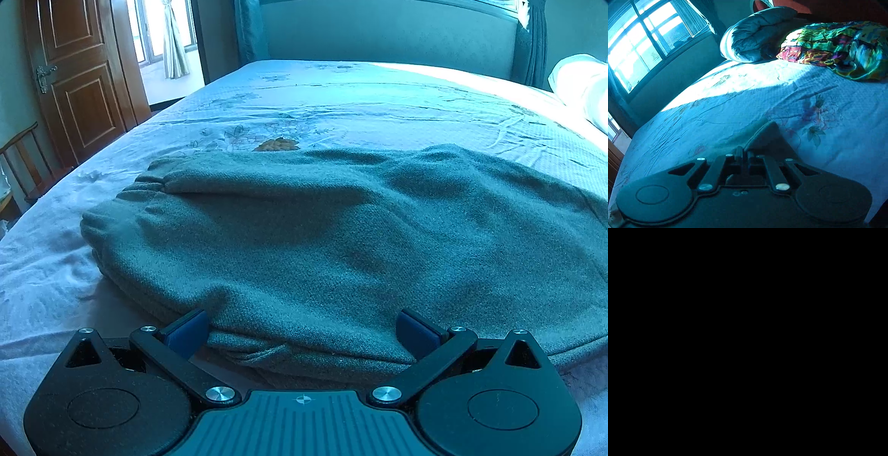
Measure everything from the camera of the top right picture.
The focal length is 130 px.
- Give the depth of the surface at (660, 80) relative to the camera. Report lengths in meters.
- The depth is 1.427 m.
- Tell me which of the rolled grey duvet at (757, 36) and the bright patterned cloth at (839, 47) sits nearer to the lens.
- The bright patterned cloth is closest.
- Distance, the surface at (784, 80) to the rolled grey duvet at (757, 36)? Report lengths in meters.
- I get 0.397 m.
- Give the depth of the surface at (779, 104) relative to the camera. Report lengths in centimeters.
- I'd say 30.7 cm.
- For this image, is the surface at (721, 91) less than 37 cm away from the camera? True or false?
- false
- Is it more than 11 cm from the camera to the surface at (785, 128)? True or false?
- true
